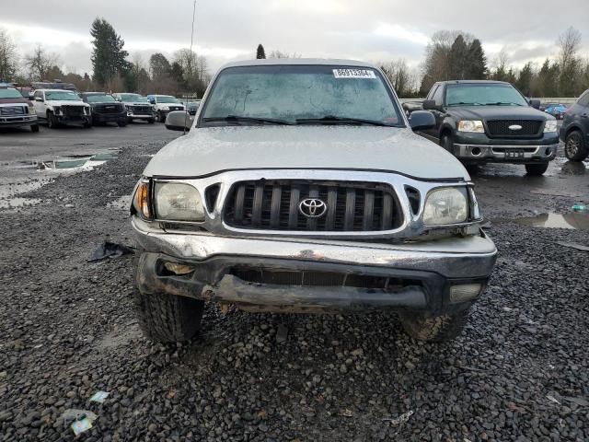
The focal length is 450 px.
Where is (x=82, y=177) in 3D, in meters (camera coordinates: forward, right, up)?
(8.55, -4.03, 0.83)

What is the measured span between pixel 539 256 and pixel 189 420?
3.80 m

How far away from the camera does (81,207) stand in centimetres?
622

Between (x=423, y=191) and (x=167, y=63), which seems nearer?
(x=423, y=191)

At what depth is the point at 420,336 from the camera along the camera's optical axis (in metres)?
2.75

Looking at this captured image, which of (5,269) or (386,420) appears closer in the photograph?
(386,420)

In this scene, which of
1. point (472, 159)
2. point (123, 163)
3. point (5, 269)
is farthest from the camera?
point (123, 163)

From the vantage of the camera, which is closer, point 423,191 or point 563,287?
point 423,191

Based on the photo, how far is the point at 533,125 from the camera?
8.40 m

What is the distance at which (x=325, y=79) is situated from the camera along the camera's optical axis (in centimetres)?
374

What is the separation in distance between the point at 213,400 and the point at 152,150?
40.1ft

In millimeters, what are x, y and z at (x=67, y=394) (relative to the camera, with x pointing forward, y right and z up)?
(2273, -1146, -877)

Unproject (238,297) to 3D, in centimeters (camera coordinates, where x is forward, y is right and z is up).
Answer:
(210, -26, -36)

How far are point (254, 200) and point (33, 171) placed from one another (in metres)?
8.91

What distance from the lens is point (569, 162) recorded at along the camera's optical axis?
11.8 m

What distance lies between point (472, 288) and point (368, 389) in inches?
29.8

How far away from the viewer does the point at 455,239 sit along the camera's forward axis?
90.9 inches

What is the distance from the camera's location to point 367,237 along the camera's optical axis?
2168mm

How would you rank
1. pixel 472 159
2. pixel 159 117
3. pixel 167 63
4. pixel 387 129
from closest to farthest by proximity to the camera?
pixel 387 129 < pixel 472 159 < pixel 159 117 < pixel 167 63

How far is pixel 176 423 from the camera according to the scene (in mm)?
2098

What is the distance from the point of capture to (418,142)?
9.62 feet

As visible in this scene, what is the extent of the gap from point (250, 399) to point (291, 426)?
0.27m

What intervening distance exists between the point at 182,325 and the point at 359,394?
3.46 ft
